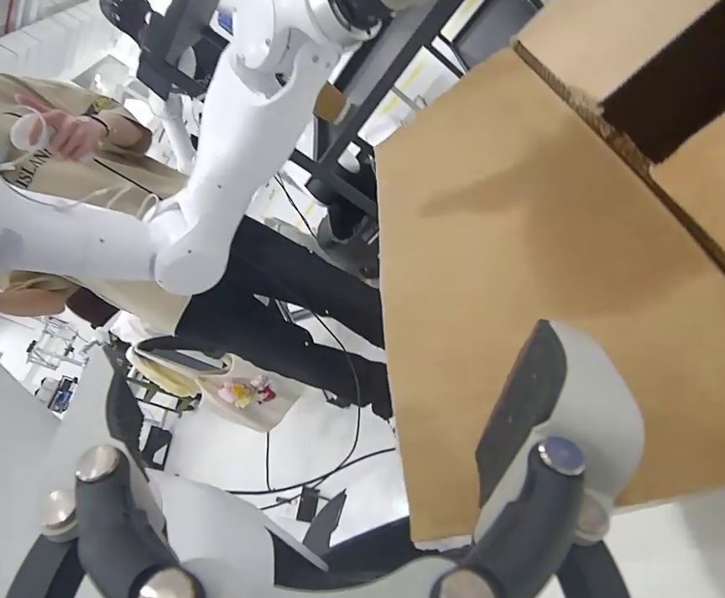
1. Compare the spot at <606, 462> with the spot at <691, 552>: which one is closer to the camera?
spot at <606, 462>
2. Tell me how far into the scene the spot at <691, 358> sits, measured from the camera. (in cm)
12.1
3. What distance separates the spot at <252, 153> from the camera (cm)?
44.6
